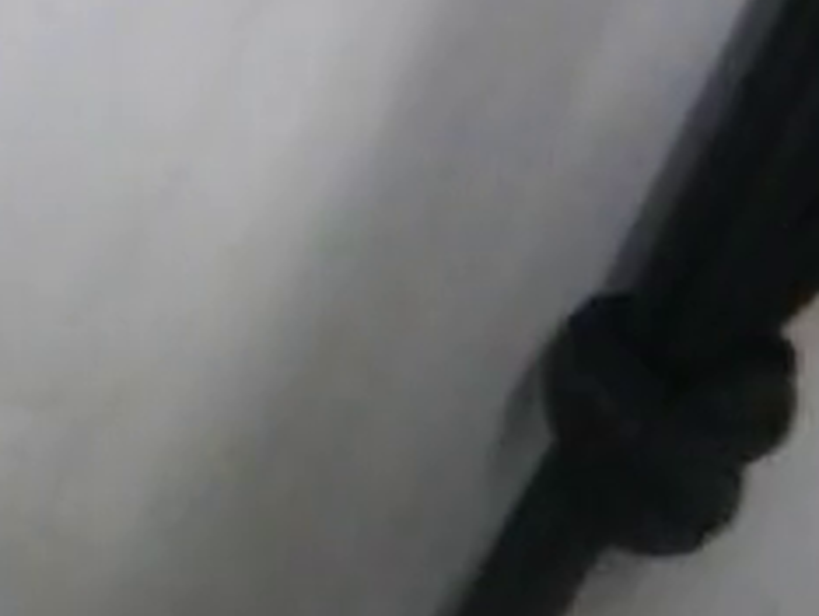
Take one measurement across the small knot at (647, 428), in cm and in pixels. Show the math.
True span: about 1.6 cm
Edge pixels: (548, 403), (762, 458)
Apparent span = sqrt((762 - 548)^2 + (458 - 403)^2) = 221 px
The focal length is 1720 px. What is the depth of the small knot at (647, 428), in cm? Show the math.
Distance = focal length * true span / apparent span = 1720 * 1.6 / 221 = 12.5 cm
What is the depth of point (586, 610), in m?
0.138
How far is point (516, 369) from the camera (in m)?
0.132
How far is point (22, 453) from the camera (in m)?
0.140
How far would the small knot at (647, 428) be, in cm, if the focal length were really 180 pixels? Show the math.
Distance = focal length * true span / apparent span = 180 * 1.6 / 221 = 1.3 cm
